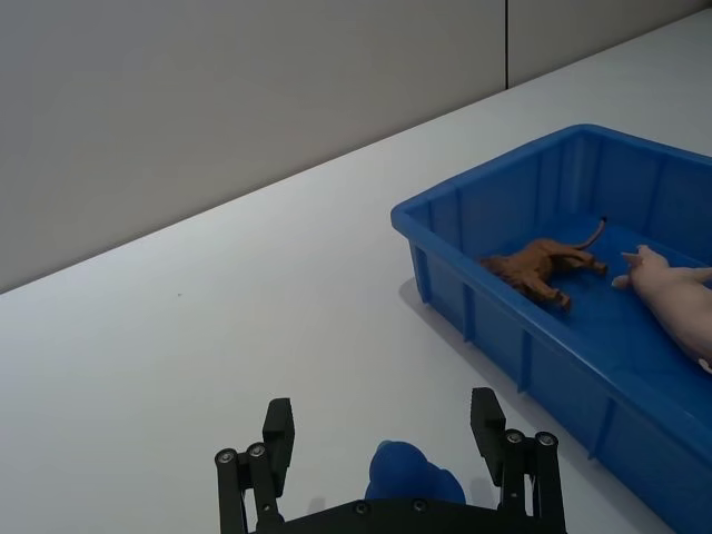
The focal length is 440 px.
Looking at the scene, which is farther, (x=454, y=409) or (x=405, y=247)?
(x=405, y=247)

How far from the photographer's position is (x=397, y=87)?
55.0 centimetres

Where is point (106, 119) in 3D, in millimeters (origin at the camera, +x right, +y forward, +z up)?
(-242, 419, 136)

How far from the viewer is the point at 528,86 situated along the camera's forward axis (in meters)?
0.615

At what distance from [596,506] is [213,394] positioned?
221 mm

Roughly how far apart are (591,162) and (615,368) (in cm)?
21.4

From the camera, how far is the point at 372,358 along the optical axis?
28.3 centimetres

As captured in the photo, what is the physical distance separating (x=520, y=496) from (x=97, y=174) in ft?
1.514

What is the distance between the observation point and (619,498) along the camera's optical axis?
0.634 ft

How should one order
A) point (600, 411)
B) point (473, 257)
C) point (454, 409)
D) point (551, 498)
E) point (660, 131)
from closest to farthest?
1. point (551, 498)
2. point (600, 411)
3. point (454, 409)
4. point (473, 257)
5. point (660, 131)

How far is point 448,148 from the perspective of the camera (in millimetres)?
503

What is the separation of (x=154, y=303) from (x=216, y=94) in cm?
22.6

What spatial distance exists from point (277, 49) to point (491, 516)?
468 mm

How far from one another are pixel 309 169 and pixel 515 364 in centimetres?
37.0

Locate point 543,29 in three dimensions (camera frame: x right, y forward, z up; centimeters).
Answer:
(26.0, 60.8, 32.3)

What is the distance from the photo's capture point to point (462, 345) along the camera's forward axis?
0.911 feet

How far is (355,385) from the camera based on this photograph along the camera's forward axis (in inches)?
10.61

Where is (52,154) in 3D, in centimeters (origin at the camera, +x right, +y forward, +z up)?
(-28.9, 41.1, 10.1)

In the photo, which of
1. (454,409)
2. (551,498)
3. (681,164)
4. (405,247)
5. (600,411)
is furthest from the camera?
(405,247)

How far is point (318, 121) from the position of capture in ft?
1.711

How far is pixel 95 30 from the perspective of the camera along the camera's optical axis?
0.384 meters

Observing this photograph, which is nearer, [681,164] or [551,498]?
[551,498]

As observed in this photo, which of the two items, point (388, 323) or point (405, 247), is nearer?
point (388, 323)
